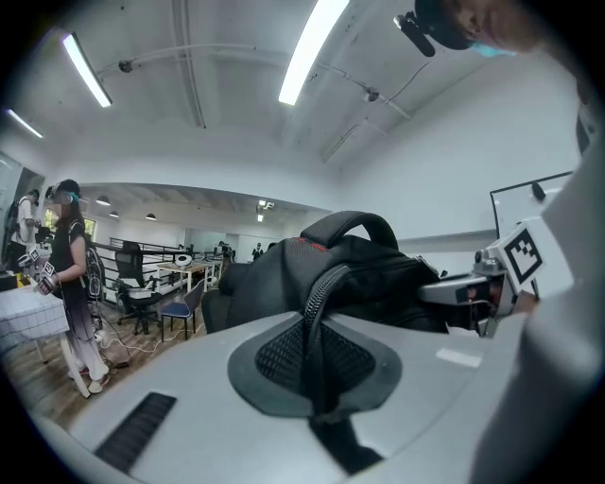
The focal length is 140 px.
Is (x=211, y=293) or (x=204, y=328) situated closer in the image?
(x=211, y=293)

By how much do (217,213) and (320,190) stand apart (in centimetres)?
400.5

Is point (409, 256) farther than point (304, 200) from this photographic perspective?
No

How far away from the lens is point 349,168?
8.304ft

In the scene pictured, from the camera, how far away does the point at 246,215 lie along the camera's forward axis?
503.6cm

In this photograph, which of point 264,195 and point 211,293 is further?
point 264,195

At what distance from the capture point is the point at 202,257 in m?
4.426

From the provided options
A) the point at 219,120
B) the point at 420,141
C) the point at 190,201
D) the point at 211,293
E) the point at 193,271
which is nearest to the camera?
the point at 211,293

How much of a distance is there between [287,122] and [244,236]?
3949 millimetres

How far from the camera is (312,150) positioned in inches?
103.80

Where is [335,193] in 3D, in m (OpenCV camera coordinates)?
(0.609, -0.959, 2.752)

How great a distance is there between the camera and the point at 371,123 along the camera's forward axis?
1.481 meters

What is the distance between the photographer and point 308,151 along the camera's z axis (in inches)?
102.79

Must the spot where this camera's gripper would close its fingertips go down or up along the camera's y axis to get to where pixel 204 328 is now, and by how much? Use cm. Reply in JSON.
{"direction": "down", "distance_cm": 128.4}

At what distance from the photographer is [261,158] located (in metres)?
2.301

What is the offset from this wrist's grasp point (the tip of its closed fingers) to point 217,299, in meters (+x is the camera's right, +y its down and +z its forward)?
(-0.458, 0.249, 0.534)

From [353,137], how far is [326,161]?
2.435ft

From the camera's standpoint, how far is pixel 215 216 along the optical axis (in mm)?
4637

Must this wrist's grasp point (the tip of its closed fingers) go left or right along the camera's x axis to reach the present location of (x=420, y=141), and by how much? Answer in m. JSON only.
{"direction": "right", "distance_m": 1.334}

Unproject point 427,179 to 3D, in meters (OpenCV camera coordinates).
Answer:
(1.294, -0.653, 1.157)

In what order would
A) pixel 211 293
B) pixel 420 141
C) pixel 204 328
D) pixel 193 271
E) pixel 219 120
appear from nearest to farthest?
1. pixel 211 293
2. pixel 420 141
3. pixel 204 328
4. pixel 219 120
5. pixel 193 271

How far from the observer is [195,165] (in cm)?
190.4

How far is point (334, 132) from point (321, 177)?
85.8 cm

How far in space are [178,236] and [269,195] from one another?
4.609 m

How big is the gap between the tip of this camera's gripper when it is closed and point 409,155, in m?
2.069

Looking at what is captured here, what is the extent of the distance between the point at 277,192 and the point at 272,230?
3.068 meters

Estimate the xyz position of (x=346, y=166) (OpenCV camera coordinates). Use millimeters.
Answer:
(836, -1492, 2619)
